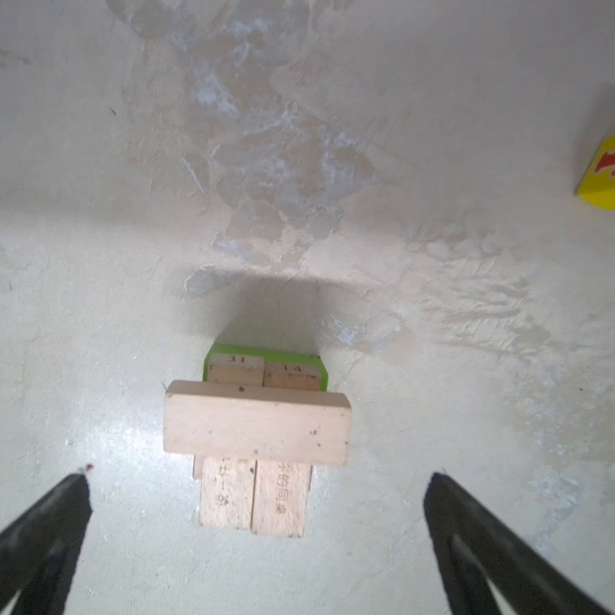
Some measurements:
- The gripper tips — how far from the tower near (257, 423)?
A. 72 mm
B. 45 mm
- B
